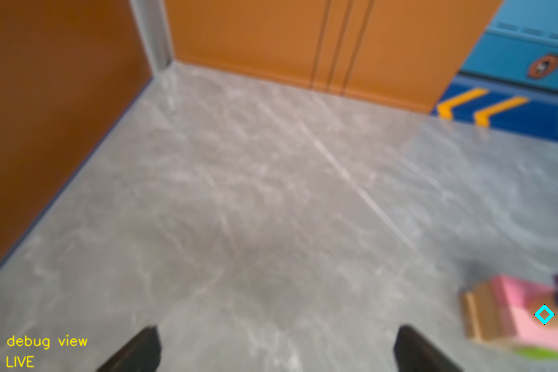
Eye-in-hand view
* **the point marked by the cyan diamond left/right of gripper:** right
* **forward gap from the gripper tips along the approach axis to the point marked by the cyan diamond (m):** 0.10
